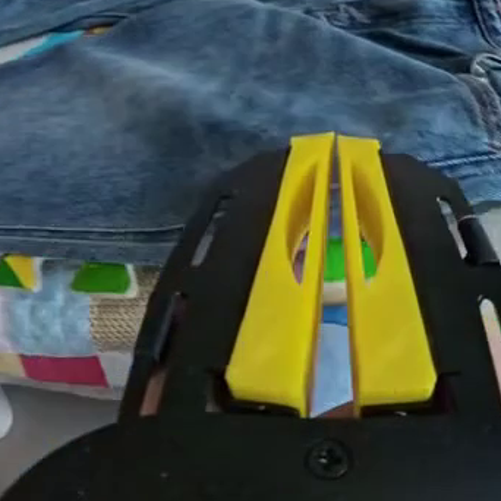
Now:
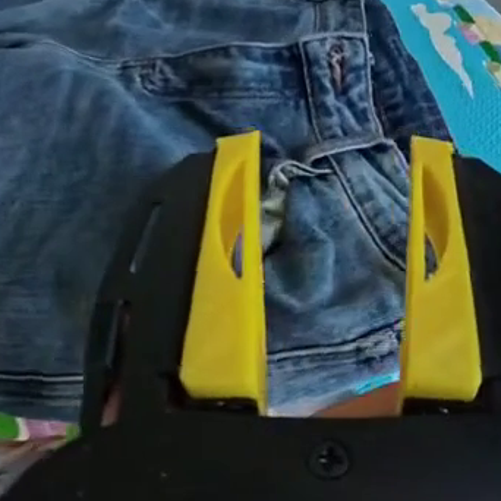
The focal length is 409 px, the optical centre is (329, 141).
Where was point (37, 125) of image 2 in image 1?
[237, 47]
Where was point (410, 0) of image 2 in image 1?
out of view
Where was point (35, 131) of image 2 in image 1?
[236, 51]
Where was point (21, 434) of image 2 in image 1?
hidden
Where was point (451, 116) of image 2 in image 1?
out of view
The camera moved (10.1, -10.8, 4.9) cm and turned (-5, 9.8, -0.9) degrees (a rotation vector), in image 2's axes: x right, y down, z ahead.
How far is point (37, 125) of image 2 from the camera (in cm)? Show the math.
Match in image 1: (237, 47)
Lens distortion: too large to triangulate
Depth ≈ 29.9 cm
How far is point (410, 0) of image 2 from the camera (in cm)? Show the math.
Match in image 1: out of view, so can't triangulate
Depth ≈ 50.6 cm
